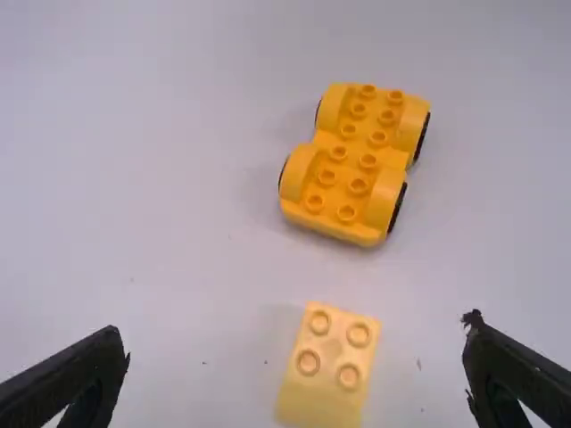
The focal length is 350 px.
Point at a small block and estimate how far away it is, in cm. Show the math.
Pixel: (332, 367)
Opposite edges: (289, 361), (369, 378)
Apparent span = sqrt((369 - 289)^2 + (378 - 361)^2) = 82 px
Actual span: about 3.0 cm
Distance = focal length * actual span / apparent span = 350 * 3.0 / 82 = 12.8 cm
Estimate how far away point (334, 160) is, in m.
0.180
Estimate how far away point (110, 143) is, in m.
0.234
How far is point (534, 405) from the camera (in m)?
0.068
